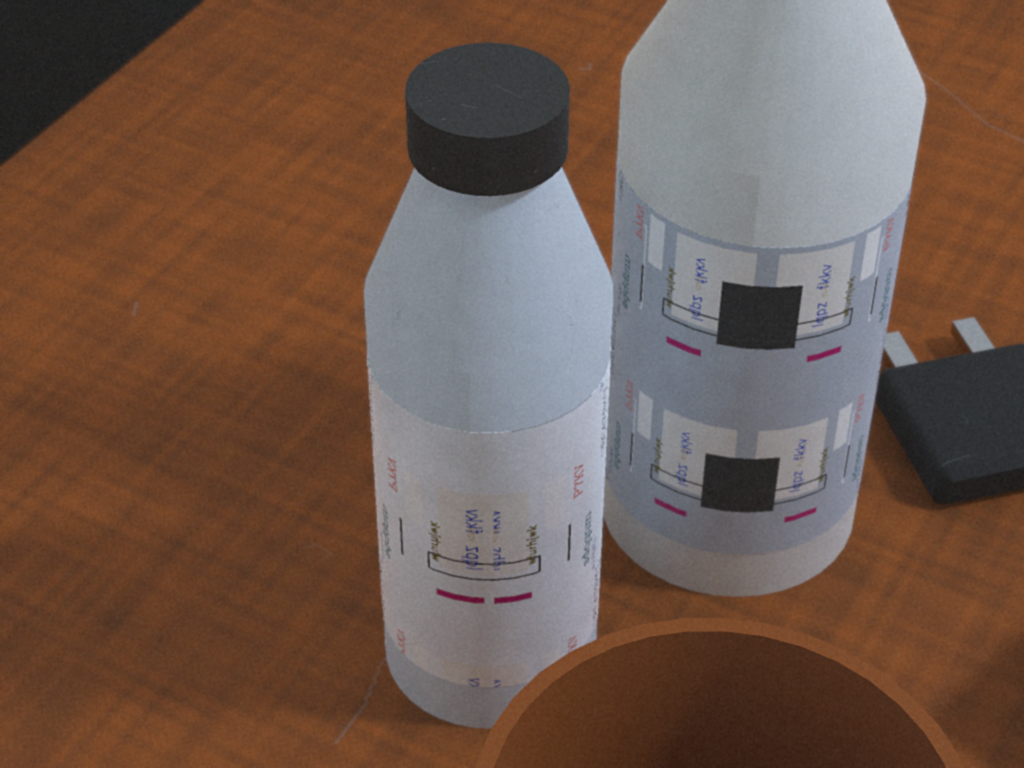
**Under 1300 mm from the camera, the plug seen at (958,414)? Yes or no?**
Yes.

**Under 240 mm from the camera, the bottle seen at (487,388)? Yes or no?**
No.

**Under 800 mm from the camera, the surface at (392,202)? Yes or no?**
Yes.

**Under 600 mm from the camera, the surface at (577,482)? Yes or no?**
Yes.

